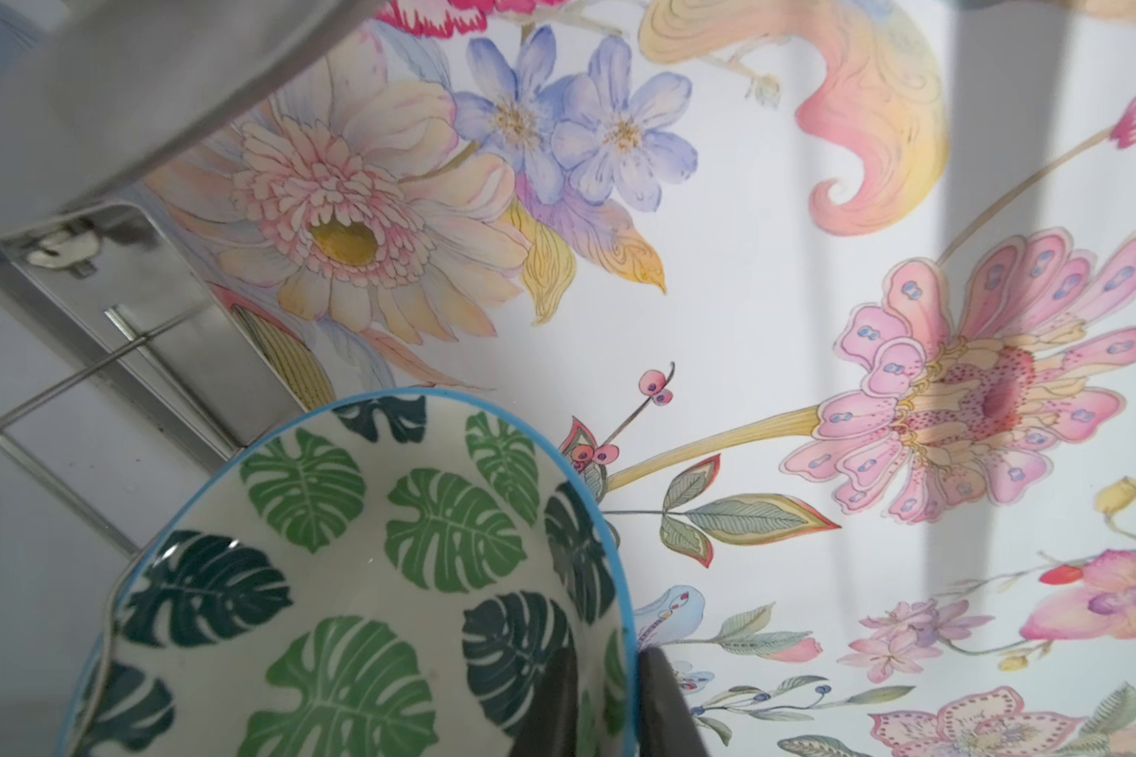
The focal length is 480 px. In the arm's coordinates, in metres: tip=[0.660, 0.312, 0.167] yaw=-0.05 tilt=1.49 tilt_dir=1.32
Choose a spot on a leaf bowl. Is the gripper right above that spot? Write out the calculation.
Leaf bowl: at (346, 612)
Where the gripper would land: (251, 744)
Error right in the image ~ -0.001 m
Error up in the image ~ 0.027 m
Image right, in the arm's axes = (cos(yaw), sin(yaw)) = (cos(-0.05), sin(-0.05)) = (0.999, -0.050)
Image up, in the arm's axes = (-sin(yaw), cos(yaw)) = (0.050, 0.999)
Move = error right * image right + error up * image up = -0.001 * (0.999, -0.050) + 0.027 * (0.050, 0.999) = (0.000, 0.027) m
Target = tip + move = (0.660, 0.312) + (0.000, 0.027) = (0.660, 0.339) m
Length of the move = sqrt(0.000**2 + 0.027**2) = 0.027 m
Lined up (within 0.02 m)? 0.027 >= 0.02, so no
